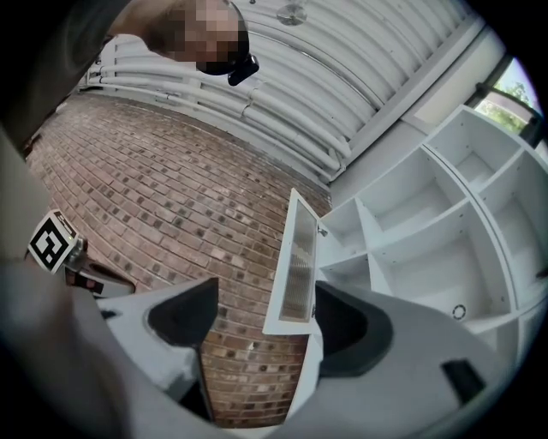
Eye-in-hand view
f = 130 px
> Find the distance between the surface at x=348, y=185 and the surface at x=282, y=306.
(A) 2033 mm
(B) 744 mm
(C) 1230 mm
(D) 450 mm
C
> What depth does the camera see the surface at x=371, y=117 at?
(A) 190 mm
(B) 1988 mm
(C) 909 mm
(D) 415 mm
C
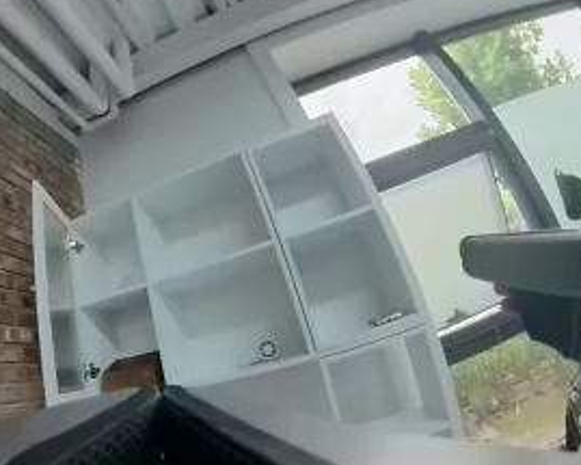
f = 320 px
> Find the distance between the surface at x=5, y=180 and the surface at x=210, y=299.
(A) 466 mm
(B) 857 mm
B
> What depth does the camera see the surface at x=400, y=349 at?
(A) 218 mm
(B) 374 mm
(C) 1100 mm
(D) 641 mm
C
